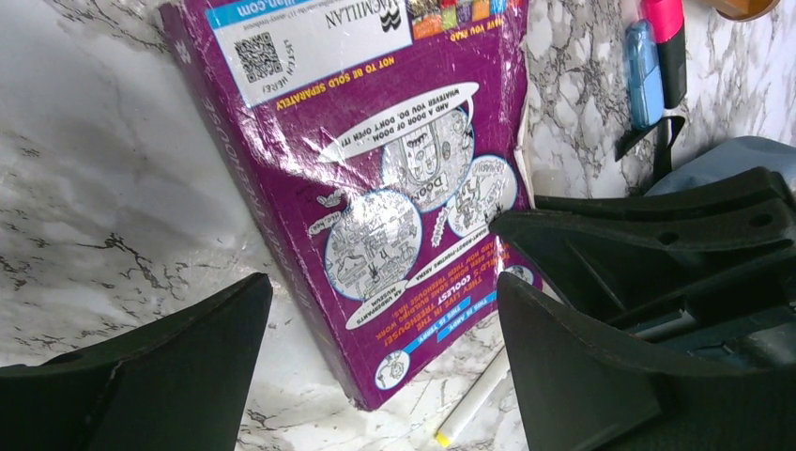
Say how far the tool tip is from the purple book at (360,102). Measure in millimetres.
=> ~66 mm
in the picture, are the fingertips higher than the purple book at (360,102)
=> no
